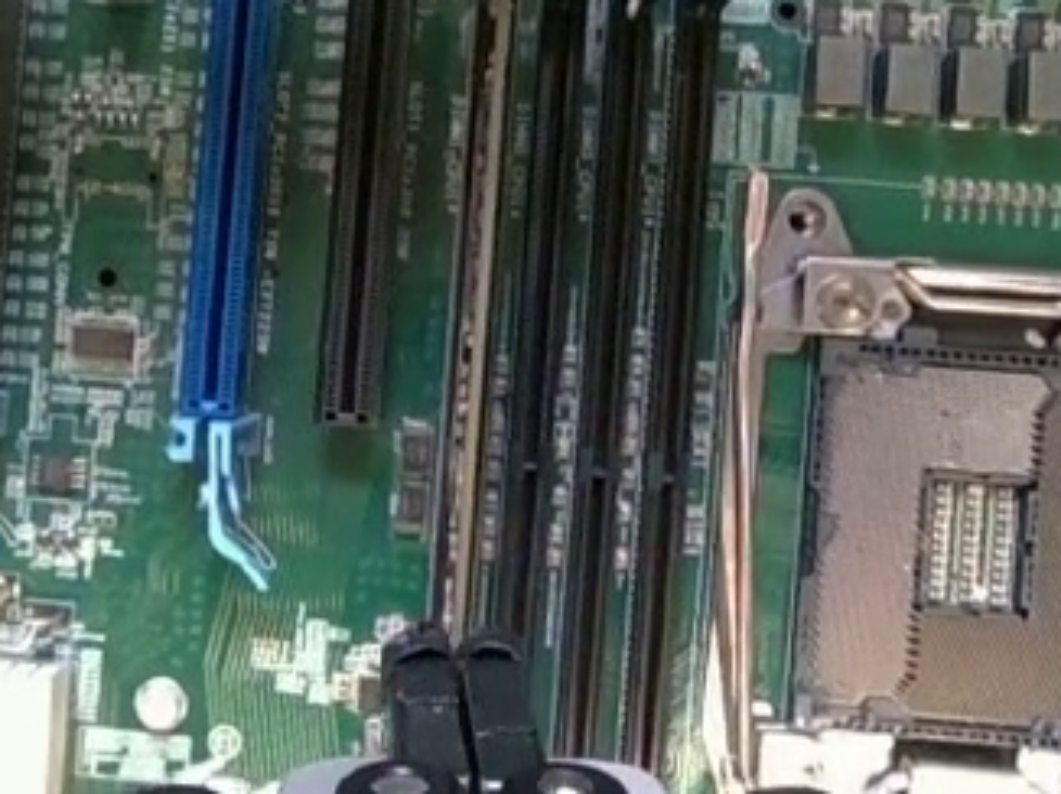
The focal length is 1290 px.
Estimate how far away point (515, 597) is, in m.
0.195
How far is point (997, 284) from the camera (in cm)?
19.3
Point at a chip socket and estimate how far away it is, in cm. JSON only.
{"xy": [981, 479], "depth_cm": 19.3}
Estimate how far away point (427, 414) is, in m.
0.199
